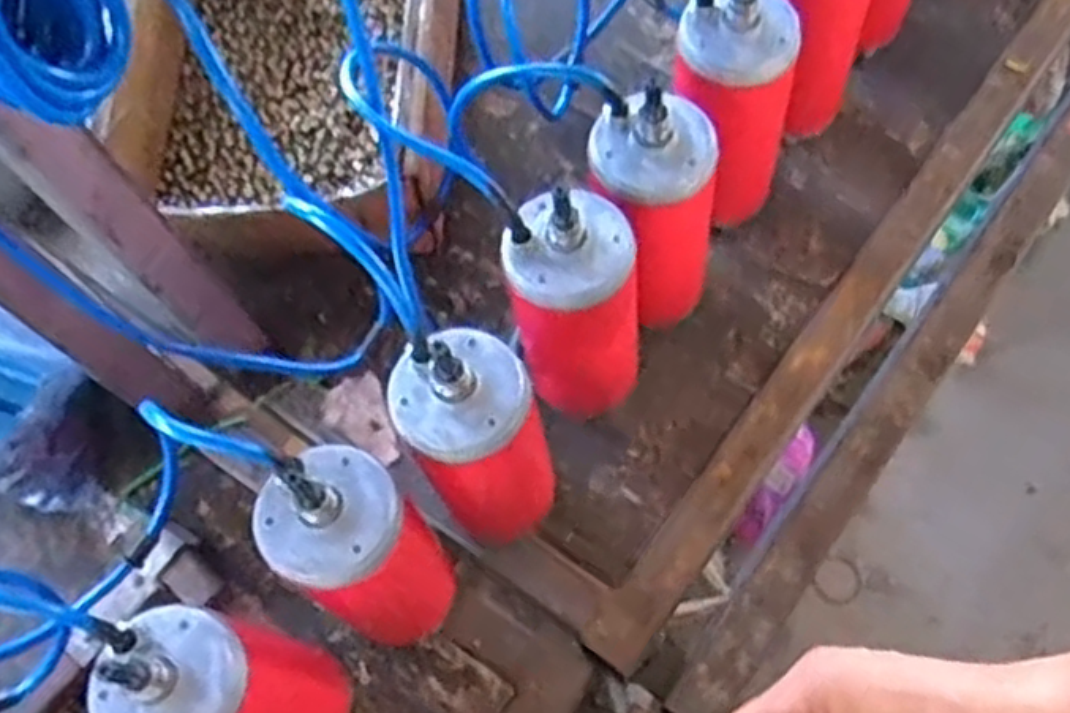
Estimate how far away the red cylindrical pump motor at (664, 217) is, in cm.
62.8
